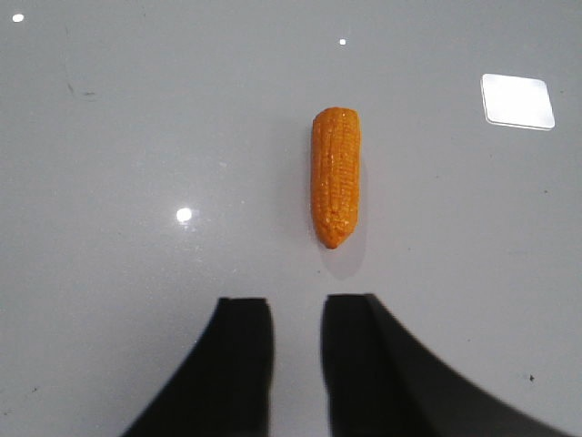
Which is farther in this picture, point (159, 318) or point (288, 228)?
point (288, 228)

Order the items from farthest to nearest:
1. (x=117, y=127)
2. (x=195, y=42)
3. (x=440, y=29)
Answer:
(x=440, y=29)
(x=195, y=42)
(x=117, y=127)

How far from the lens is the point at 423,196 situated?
15.91 inches

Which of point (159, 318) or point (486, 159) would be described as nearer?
point (159, 318)

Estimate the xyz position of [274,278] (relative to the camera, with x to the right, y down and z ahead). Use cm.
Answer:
(-1.1, 5.6, 35.4)

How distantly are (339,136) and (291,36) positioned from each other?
0.193m

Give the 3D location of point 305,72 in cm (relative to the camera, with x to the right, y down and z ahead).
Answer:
(1.8, -14.6, 48.4)

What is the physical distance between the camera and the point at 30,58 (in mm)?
474

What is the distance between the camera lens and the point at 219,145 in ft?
1.392

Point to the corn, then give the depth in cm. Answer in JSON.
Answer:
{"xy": [336, 177], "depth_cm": 36.3}

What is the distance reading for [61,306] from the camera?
1.097 ft

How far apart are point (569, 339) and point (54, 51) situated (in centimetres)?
55.1

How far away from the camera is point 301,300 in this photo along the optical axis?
0.345 meters

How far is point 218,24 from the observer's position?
52.1 cm

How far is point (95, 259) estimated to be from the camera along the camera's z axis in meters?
0.356

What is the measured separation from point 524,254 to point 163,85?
1.230 feet

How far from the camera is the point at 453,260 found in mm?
371

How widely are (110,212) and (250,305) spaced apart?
30.7cm
